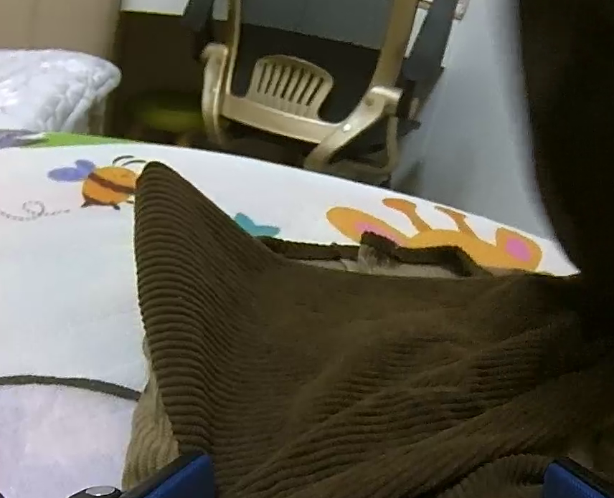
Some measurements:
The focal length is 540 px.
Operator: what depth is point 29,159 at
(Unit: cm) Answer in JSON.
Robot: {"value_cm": 34.8}
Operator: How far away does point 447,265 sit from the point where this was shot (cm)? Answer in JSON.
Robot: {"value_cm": 32.5}
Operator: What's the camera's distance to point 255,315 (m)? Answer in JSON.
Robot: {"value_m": 0.201}
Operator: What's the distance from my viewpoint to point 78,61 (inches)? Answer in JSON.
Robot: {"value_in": 37.9}
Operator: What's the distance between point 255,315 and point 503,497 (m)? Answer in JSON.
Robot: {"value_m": 0.110}
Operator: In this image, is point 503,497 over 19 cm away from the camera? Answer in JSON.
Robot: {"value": false}
